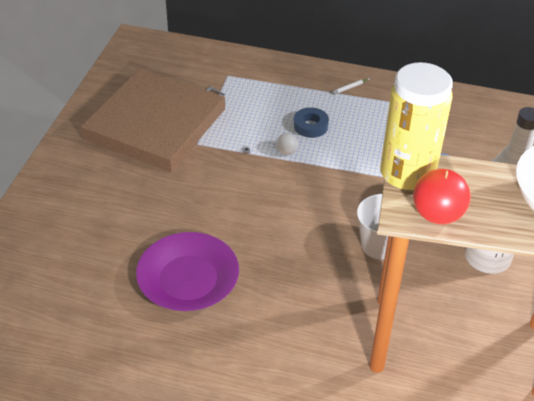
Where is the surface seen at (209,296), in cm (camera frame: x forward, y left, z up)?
(136.2, 8.8, -14.9)

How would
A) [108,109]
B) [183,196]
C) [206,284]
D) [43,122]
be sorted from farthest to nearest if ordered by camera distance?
[43,122], [108,109], [183,196], [206,284]

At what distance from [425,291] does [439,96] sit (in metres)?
0.47

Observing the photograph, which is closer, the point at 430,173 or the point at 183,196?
the point at 430,173

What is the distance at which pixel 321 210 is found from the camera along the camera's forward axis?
1509 millimetres

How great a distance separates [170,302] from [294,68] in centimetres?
64.5

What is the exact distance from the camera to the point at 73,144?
161.8cm

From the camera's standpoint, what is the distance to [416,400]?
1249mm

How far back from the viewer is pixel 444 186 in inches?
40.62

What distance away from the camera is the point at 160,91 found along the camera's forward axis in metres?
1.68

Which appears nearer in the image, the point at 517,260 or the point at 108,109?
the point at 517,260

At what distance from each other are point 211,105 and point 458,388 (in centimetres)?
70.2

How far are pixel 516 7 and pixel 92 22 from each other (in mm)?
1803

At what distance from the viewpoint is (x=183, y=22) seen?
7.221ft

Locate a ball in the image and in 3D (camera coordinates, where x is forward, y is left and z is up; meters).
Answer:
[287,144], at (1.575, -0.037, 0.101)

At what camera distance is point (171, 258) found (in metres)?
1.42

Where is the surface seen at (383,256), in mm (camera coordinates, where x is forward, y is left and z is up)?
(1426, -188, -91)

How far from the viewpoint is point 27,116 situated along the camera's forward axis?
2.88m
